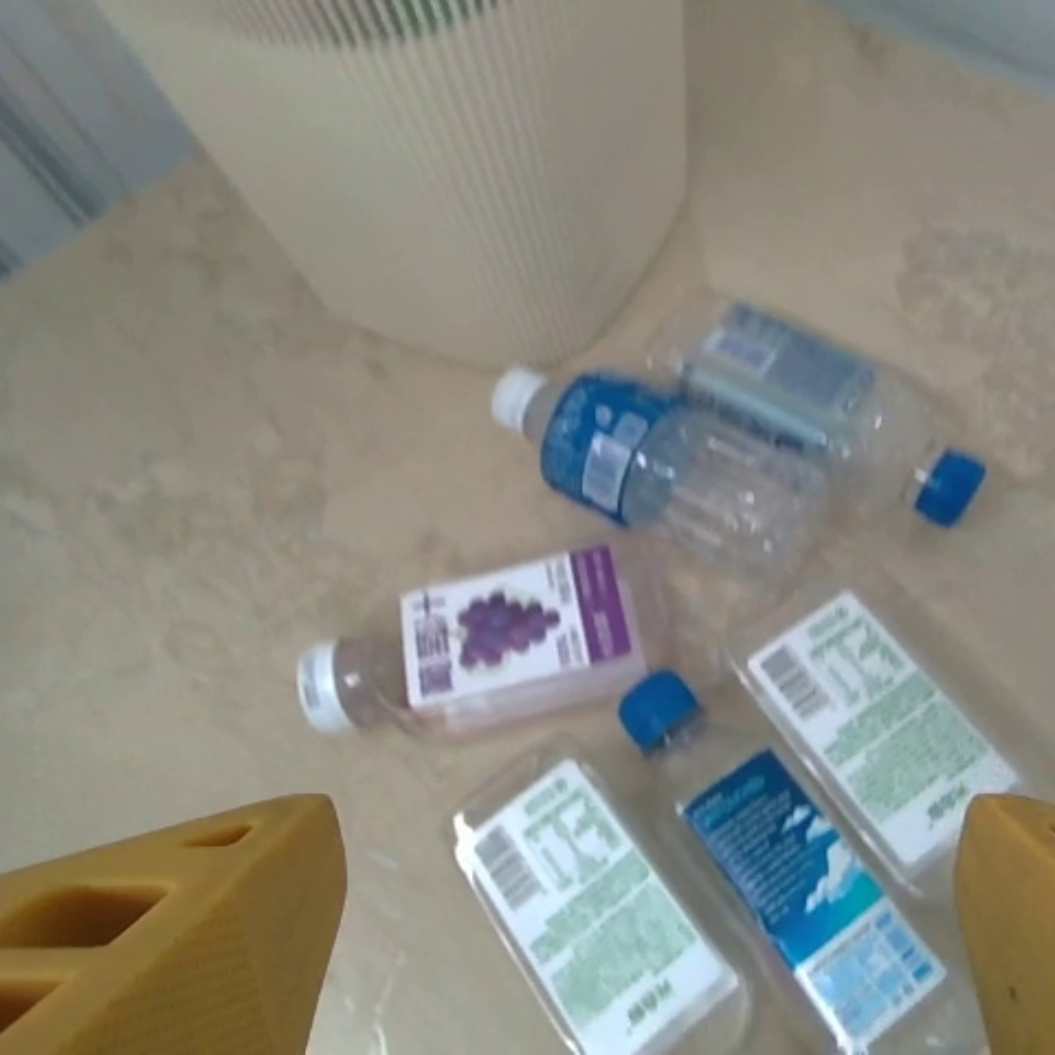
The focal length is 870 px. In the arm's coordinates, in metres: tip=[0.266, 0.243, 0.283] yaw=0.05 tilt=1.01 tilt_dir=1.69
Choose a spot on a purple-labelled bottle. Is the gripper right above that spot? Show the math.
Purple-labelled bottle: pixel (506, 640)
Spot straight below the gripper: (725, 969)
Gap right in the picture ≈ -0.086 m
Gap up in the picture ≈ 0.121 m
Picture right, in the arm's axes = (cos(yaw), sin(yaw)) = (cos(0.05), sin(0.05)) = (0.999, 0.050)
Picture up, in the arm's axes = (-sin(yaw), cos(yaw)) = (-0.050, 0.999)
Move = gap right × picture right + gap up × picture up = -0.086 × (0.999, 0.050) + 0.121 × (-0.050, 0.999) = (-0.092, 0.117) m
Target = tip + move = (0.266, 0.243) + (-0.092, 0.117) = (0.174, 0.360) m
Distance to move = √((-0.092)² + 0.117²) = 0.149 m
Lined up (within 0.02 m)? 0.149 ≥ 0.02, so no
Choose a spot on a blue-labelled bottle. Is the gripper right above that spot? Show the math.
Blue-labelled bottle: pixel (638, 440)
Spot straight below the gripper: (725, 969)
Gap right in the picture ≈ -0.029 m
Gap up in the picture ≈ 0.201 m
Picture right, in the arm's axes = (cos(yaw), sin(yaw)) = (cos(0.05), sin(0.05)) = (0.999, 0.050)
Picture up, in the arm's axes = (-sin(yaw), cos(yaw)) = (-0.050, 0.999)
Move = gap right × picture right + gap up × picture up = -0.029 × (0.999, 0.050) + 0.201 × (-0.050, 0.999) = (-0.039, 0.199) m
Target = tip + move = (0.266, 0.243) + (-0.039, 0.199) = (0.227, 0.442) m
Distance to move = √((-0.039)² + 0.199²) = 0.203 m
Lined up (within 0.02 m)? 0.203 ≥ 0.02, so no
